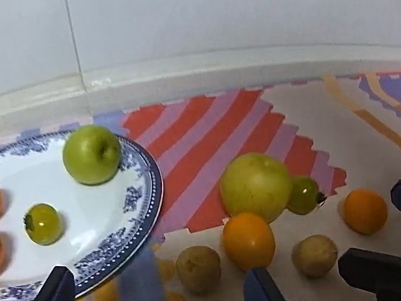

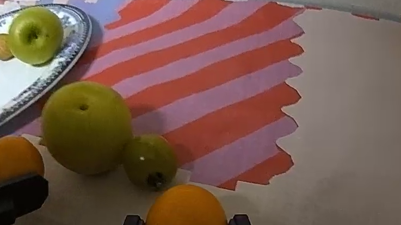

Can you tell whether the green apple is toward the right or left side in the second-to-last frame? left
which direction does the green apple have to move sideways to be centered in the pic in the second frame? right
